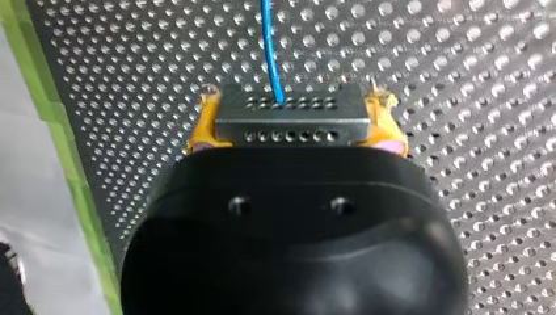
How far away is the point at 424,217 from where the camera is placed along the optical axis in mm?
78

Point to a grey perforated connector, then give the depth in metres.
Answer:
(293, 122), 0.118 metres

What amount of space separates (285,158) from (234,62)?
280mm

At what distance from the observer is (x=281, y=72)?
342 mm

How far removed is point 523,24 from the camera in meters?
0.259

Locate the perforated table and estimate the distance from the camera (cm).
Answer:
(459, 99), 29.6 cm

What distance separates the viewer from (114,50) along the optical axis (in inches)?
15.83

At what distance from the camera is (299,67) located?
333 mm

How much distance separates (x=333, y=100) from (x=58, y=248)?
65.3 centimetres

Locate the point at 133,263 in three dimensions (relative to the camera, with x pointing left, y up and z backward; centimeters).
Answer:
(2.9, -2.1, -8.0)

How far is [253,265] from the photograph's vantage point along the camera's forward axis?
0.069m

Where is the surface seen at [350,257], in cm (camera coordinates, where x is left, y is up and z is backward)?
(-1.3, -1.7, -6.9)

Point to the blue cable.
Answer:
(269, 45)

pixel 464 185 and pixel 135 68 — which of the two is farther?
pixel 135 68

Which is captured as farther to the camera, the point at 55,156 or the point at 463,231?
the point at 55,156

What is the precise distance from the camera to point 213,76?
371 mm

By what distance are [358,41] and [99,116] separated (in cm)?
30.9

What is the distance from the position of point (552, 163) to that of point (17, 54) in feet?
1.807

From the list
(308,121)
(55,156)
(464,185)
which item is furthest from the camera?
(55,156)

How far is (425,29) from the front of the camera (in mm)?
284
